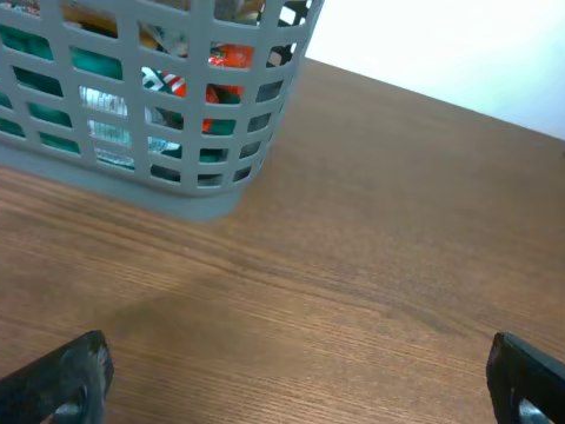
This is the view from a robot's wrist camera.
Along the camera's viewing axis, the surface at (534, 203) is 17.4 in out.
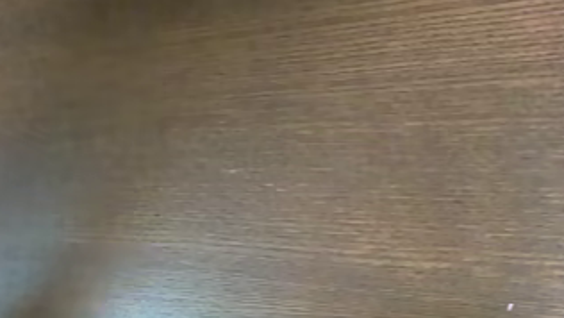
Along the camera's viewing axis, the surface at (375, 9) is 10.0 in out.
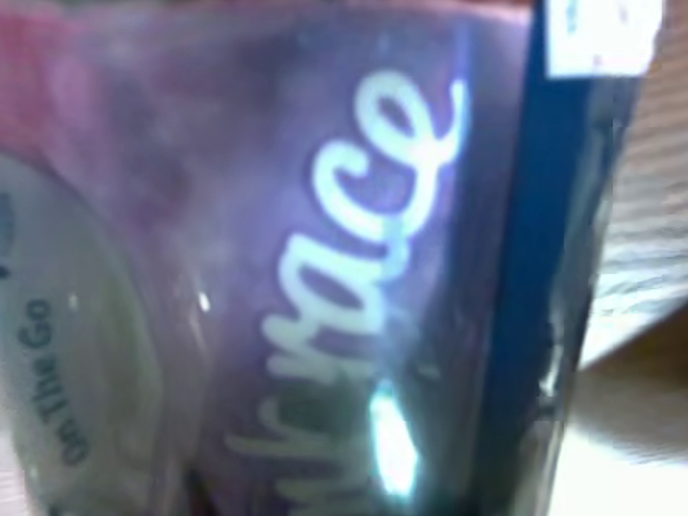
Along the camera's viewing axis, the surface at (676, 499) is 5.1 in out.
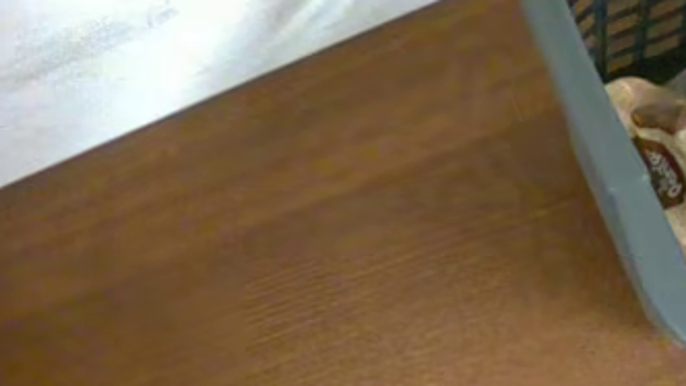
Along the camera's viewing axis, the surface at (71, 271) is 25.9 in out.
